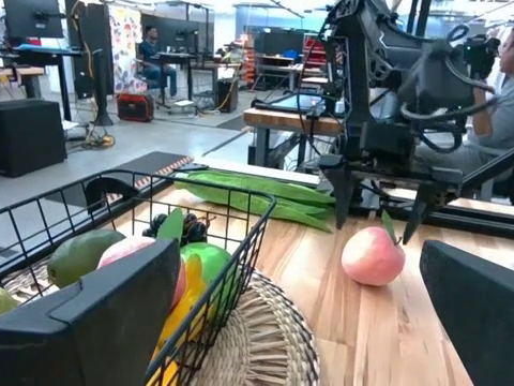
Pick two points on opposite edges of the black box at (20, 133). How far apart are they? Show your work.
Actual span: about 56.6 cm
Endpoints: (15, 101), (28, 172)
Span in pixels = sqrt((28 - 15)^2 + (172 - 101)^2) = 72 px
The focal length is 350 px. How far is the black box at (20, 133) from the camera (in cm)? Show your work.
Distance from the camera = focal length * actual span / span in pixels = 350 * 56.6 / 72 = 275.1 cm
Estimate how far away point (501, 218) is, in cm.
66.1
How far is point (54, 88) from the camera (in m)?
3.80
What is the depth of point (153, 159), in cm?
335.9
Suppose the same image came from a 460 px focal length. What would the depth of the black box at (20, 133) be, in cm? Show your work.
Distance from the camera = focal length * actual span / span in pixels = 460 * 56.6 / 72 = 361.6 cm
